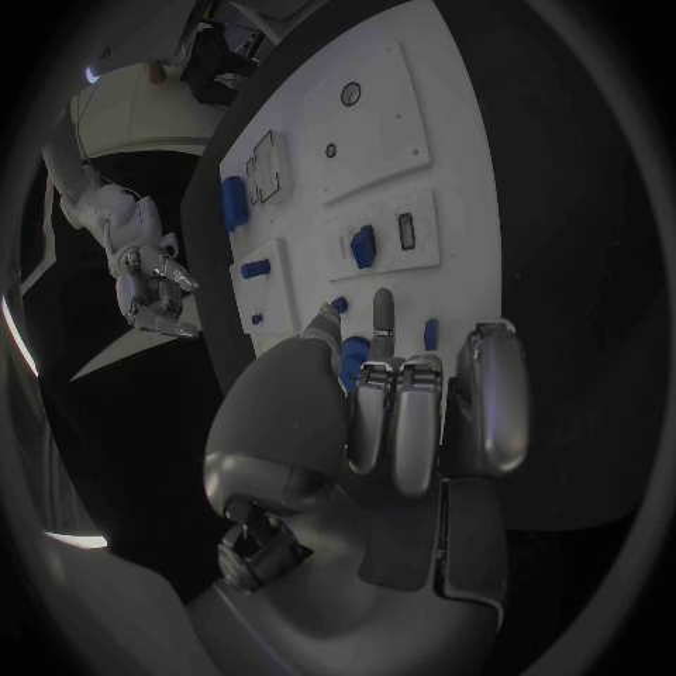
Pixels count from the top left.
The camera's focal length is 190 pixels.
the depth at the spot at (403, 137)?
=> approx. 0.118 metres
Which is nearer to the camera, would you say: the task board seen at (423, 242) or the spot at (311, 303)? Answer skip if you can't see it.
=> the task board seen at (423, 242)
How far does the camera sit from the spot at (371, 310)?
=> approx. 0.195 metres
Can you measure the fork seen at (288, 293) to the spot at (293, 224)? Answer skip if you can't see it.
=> skip
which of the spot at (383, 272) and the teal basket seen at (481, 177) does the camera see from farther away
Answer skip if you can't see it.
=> skip
